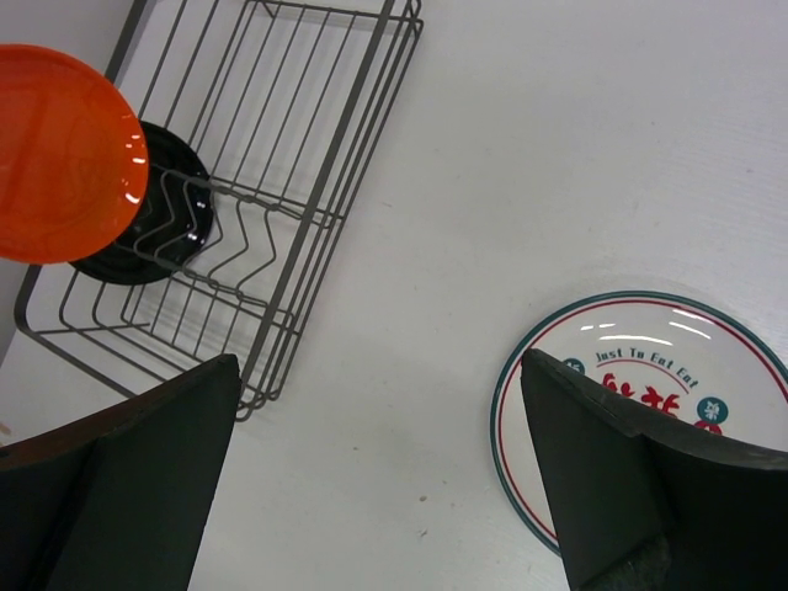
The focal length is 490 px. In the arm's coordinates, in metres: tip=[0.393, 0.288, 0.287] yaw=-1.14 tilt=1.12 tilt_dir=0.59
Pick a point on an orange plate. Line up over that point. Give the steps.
Orange plate: at (72, 140)
Where the gripper would land: (493, 389)
Error right in the picture ≈ -0.268 m
Error up in the picture ≈ 0.176 m
Picture right, in the arm's axes = (cos(yaw), sin(yaw)) = (cos(-1.14), sin(-1.14)) = (0.418, -0.909)
Picture up, in the arm's axes = (-sin(yaw), cos(yaw)) = (0.909, 0.418)
Move = error right · picture right + error up · picture up = -0.268 · (0.418, -0.909) + 0.176 · (0.909, 0.418) = (0.048, 0.317) m
Goal = tip + move = (0.393, 0.288) + (0.048, 0.317) = (0.441, 0.605) m
Length of the move = √(0.048² + 0.317²) = 0.321 m
Lined up before the move (within 0.02 m)? 0.321 ≥ 0.02, so no
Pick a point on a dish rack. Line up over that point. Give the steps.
Dish rack: at (277, 89)
Where the gripper would land: (493, 389)
Error right in the picture ≈ -0.203 m
Error up in the picture ≈ 0.308 m
Picture right, in the arm's axes = (cos(yaw), sin(yaw)) = (cos(-1.14), sin(-1.14)) = (0.418, -0.909)
Picture up, in the arm's axes = (-sin(yaw), cos(yaw)) = (0.909, 0.418)
Move = error right · picture right + error up · picture up = -0.203 · (0.418, -0.909) + 0.308 · (0.909, 0.418) = (0.195, 0.313) m
Goal = tip + move = (0.393, 0.288) + (0.195, 0.313) = (0.588, 0.601) m
Length of the move = √(0.195² + 0.313²) = 0.369 m
Lined up before the move (within 0.02 m)? 0.369 ≥ 0.02, so no
